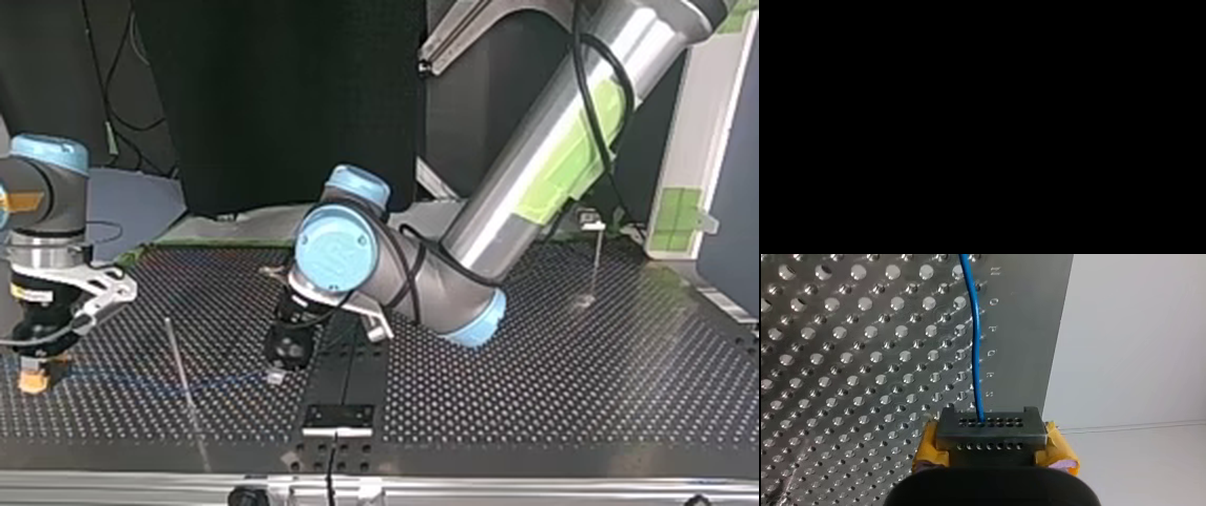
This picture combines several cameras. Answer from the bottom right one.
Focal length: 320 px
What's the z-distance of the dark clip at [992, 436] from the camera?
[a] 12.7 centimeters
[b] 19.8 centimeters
a
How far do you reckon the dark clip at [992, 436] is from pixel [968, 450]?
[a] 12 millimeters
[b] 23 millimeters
a
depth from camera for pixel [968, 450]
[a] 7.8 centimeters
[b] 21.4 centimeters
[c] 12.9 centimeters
c
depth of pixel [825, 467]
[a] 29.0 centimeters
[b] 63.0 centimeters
a
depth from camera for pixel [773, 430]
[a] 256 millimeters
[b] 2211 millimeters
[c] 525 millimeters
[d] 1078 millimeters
a
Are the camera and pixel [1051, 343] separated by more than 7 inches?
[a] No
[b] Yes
b
